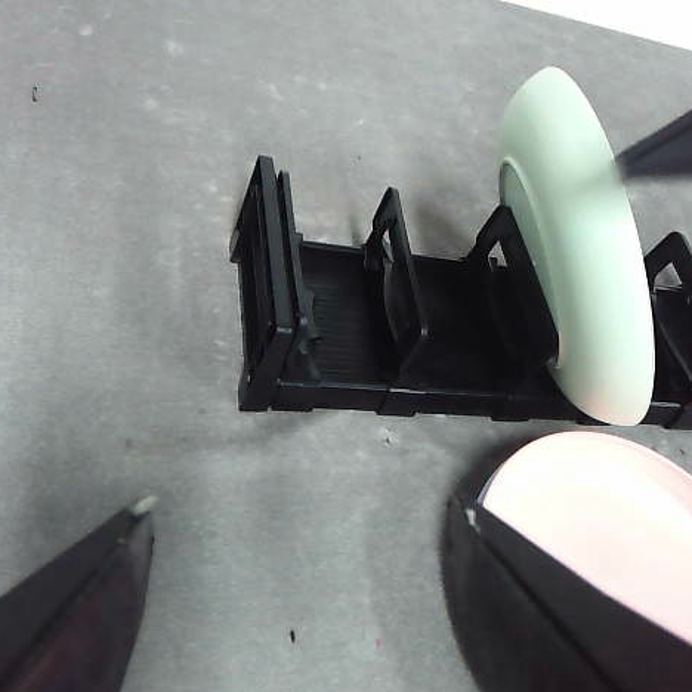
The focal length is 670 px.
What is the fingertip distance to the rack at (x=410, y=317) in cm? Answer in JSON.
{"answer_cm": 24.5}
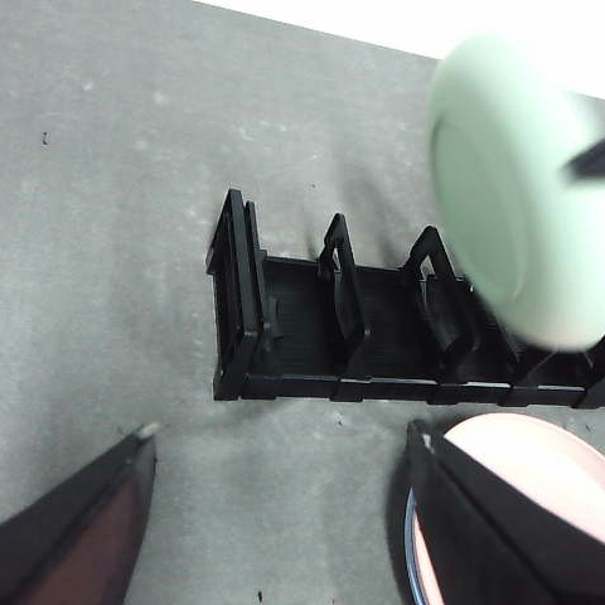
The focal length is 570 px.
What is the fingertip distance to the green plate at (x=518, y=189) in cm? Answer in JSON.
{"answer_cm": 20.2}
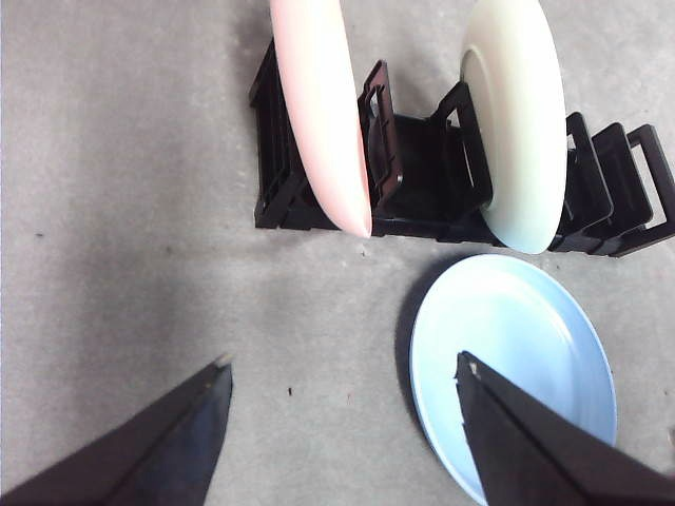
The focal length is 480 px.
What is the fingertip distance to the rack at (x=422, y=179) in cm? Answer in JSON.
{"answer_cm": 32.0}
